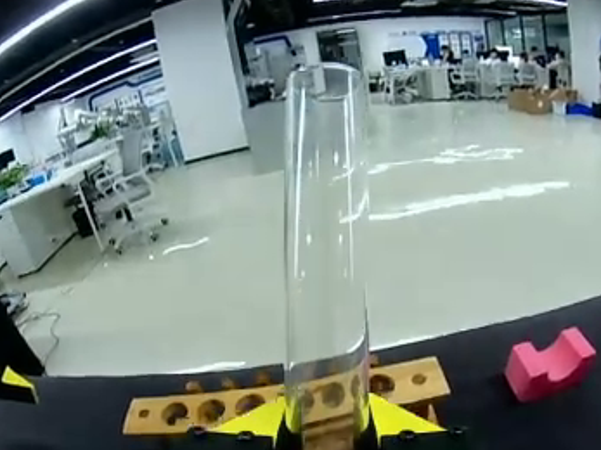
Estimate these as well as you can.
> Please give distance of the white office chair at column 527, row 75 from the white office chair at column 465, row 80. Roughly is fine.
1.19 meters
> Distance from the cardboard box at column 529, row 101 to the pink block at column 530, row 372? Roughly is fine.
6.03 meters
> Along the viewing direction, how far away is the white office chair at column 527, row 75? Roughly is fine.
5.29 meters
